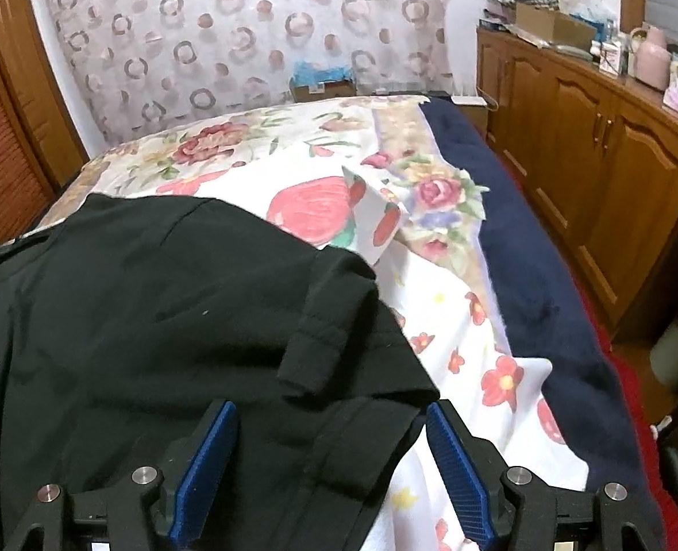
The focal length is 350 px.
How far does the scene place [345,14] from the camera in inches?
53.54

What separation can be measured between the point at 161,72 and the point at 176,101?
194 millimetres

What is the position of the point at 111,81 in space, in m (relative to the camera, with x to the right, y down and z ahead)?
(-1.210, -1.099, 1.451)

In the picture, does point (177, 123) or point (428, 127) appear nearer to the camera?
point (428, 127)

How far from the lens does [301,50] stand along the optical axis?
1483mm

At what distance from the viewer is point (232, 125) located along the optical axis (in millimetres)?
1020

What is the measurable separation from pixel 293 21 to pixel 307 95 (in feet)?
1.383

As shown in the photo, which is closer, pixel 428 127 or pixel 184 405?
pixel 184 405

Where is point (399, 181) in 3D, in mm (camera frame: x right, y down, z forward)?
(92, -144, 535)

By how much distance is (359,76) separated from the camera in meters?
1.568

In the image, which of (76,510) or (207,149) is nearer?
(76,510)

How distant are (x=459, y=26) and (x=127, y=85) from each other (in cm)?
170.2

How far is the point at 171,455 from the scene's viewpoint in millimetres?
74

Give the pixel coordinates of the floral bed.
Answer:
(450, 326)

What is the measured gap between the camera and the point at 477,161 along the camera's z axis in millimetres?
618

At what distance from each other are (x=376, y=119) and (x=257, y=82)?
104.5 centimetres

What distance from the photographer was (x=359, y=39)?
4.744 ft

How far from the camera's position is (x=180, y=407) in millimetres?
111
